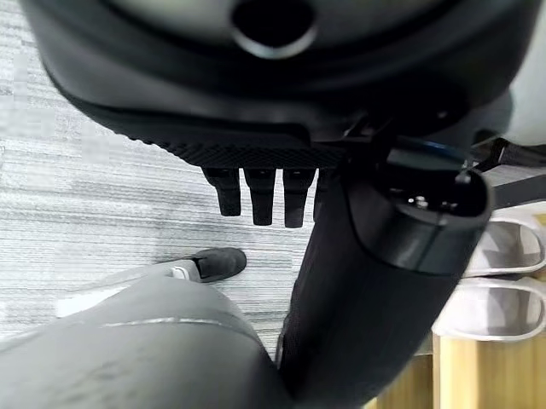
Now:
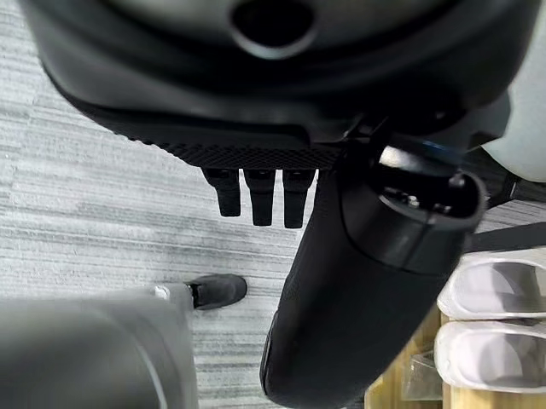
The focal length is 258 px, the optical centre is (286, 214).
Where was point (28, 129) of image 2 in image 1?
[12, 107]
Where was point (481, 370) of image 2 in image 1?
[468, 321]
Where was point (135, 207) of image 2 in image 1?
[130, 184]
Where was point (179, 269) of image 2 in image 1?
[179, 244]
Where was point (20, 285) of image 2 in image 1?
[21, 266]
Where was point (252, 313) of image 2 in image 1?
[252, 284]
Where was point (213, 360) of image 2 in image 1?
hidden
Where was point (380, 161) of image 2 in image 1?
moved
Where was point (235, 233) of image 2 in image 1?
hidden
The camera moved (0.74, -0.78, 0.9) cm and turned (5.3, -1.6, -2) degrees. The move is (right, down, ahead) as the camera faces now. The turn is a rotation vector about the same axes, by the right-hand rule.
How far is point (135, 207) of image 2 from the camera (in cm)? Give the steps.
Same point in image 1: (130, 184)
Lens distortion: small
Without the rotation = (130, 184) rotated by (-5.3, 1.6, 2) degrees = (141, 203)
Parallax in x = 141 - 135 = 6 px, too small to triangulate
Depth ≈ 50.8 cm
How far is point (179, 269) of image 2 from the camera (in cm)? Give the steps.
Same point in image 1: (179, 244)
Lens distortion: small
Without the rotation = (179, 244) rotated by (-5.3, 1.6, 2) degrees = (184, 264)
Parallax in x = 184 - 179 = 5 px, too small to triangulate
Depth ≈ 51.2 cm
